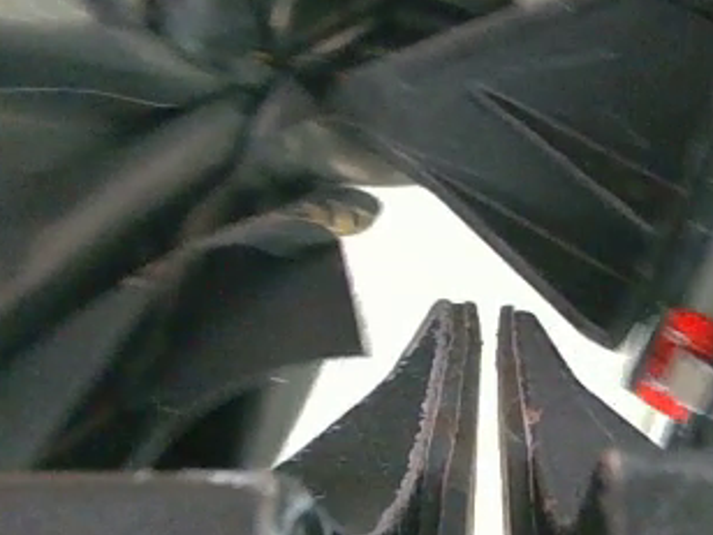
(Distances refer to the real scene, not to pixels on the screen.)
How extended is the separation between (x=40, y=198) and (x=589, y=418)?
0.423ft

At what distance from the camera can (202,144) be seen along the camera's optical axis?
0.21 m

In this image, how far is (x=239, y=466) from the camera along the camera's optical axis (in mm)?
199

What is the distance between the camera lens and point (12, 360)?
0.558 ft

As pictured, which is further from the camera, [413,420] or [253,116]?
[253,116]

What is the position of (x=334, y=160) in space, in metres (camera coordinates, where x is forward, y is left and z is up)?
(0.216, 0.005, 0.025)

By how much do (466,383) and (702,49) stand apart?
6.5 cm

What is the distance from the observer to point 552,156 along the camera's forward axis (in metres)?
0.16

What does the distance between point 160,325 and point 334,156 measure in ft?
0.19

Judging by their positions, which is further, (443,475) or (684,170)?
(684,170)

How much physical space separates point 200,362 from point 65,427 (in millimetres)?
25

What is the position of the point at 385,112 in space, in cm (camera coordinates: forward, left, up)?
(17.8, -0.6, 3.0)

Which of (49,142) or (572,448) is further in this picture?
(49,142)

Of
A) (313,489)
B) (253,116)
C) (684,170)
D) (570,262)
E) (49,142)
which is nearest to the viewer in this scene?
(313,489)

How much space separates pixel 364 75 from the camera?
0.586 feet

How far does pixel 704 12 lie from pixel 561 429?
2.82 inches

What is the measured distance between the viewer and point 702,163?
0.12 metres

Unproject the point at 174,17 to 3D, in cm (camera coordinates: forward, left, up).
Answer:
(19.5, 3.7, 5.3)

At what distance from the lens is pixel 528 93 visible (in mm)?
156

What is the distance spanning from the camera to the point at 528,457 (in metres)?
0.08

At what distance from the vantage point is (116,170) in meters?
0.20

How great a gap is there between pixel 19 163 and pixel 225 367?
2.21 inches

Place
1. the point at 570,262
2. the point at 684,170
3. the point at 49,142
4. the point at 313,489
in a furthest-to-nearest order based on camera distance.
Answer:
1. the point at 49,142
2. the point at 570,262
3. the point at 684,170
4. the point at 313,489
